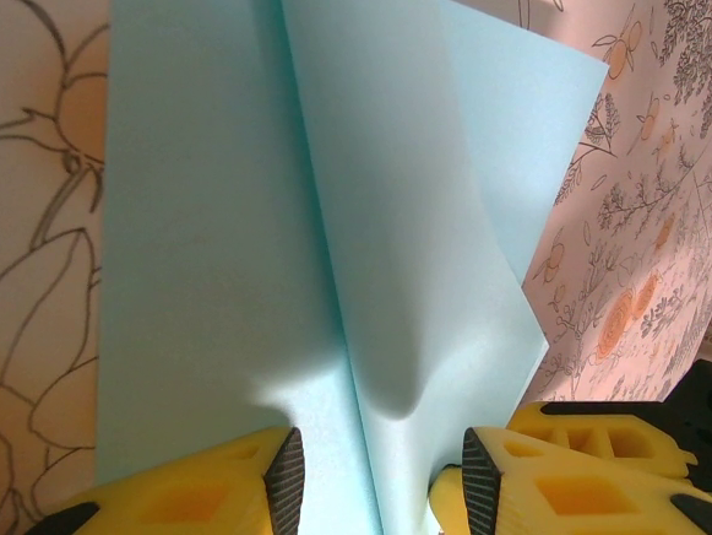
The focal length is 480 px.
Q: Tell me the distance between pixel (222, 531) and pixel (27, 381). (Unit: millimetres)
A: 29 millimetres
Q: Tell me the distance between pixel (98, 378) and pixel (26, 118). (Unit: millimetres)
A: 33 millimetres
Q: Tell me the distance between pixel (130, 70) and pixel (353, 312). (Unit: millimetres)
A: 54 millimetres
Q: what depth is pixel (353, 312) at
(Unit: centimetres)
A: 9.1 centimetres
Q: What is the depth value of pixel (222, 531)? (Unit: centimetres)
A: 5.7 centimetres
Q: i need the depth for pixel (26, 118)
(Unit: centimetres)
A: 4.9 centimetres
